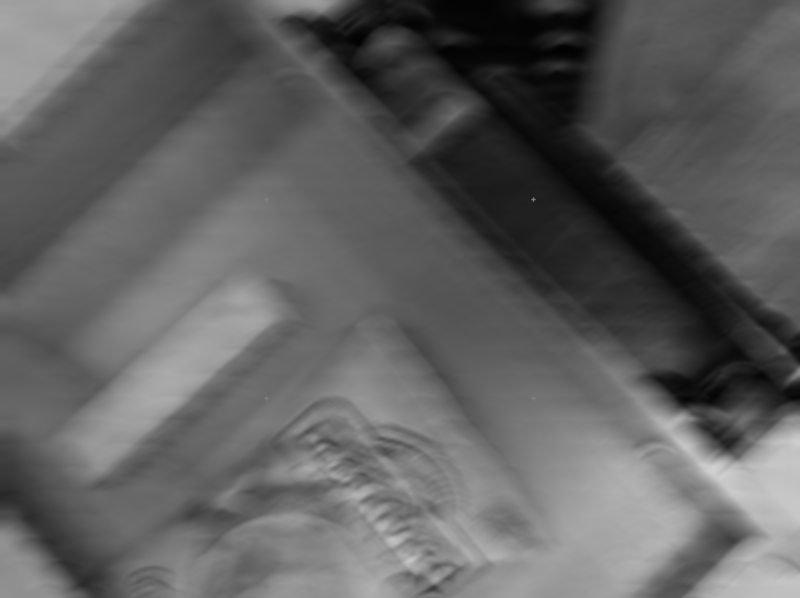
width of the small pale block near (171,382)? In reality, the small pale block near (171,382) is 31 millimeters wide.
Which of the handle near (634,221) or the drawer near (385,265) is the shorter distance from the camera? The nearer to the camera, of the handle near (634,221) and the drawer near (385,265), is the handle.
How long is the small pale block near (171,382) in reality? The actual length of the small pale block near (171,382) is close to 117 millimeters.
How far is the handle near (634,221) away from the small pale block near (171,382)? The distance of the handle near (634,221) from the small pale block near (171,382) is about 223 millimeters.
